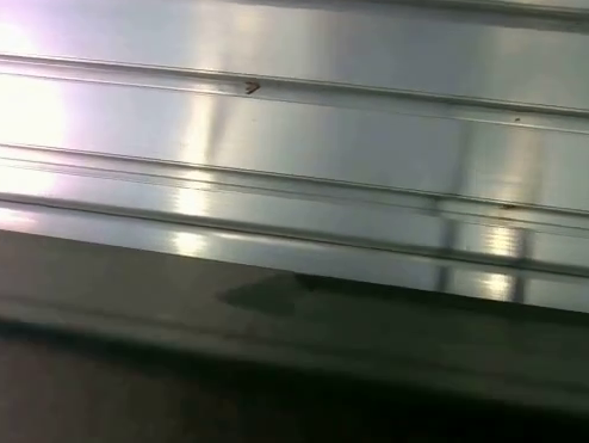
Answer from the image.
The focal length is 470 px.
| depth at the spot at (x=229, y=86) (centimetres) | 21 |
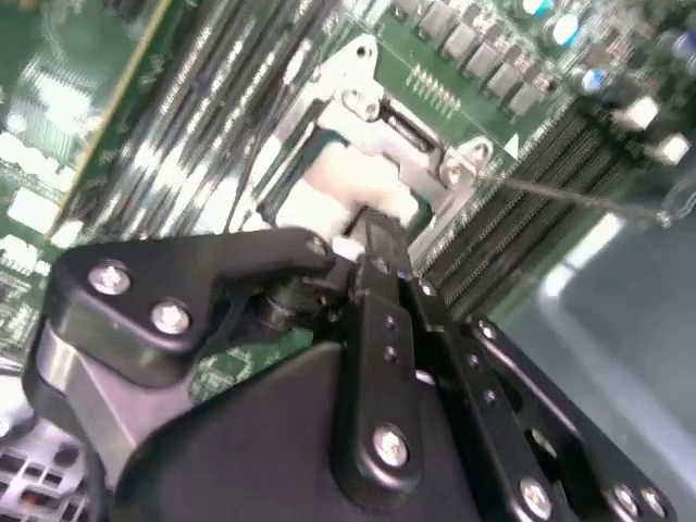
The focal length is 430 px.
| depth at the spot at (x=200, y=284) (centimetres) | 8 |
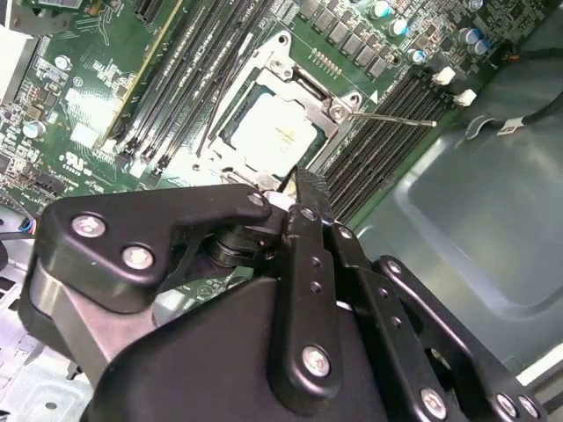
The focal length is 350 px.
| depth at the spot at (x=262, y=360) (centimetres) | 7 |
